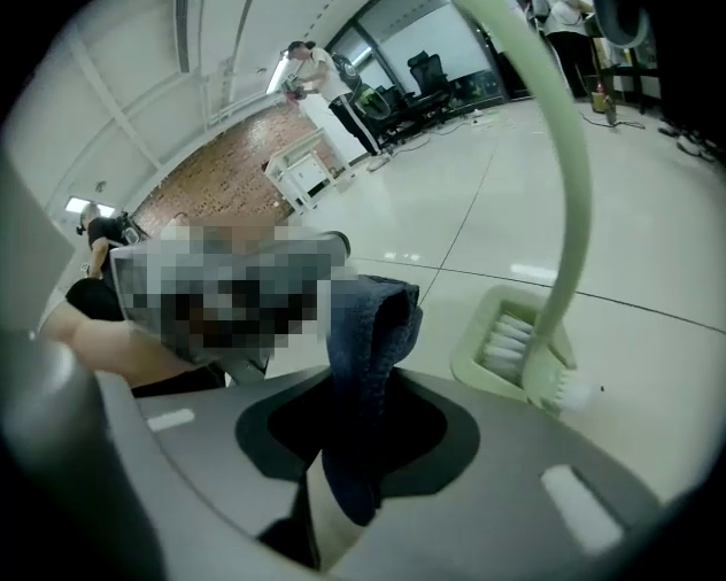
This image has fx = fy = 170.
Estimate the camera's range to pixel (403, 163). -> Approx. 3.5 ft.
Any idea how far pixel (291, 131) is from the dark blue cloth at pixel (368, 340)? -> Approx. 16.8 ft.
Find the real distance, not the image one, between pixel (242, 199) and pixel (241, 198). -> Approx. 0.1 ft.
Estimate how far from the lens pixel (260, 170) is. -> Approx. 9.7 ft.
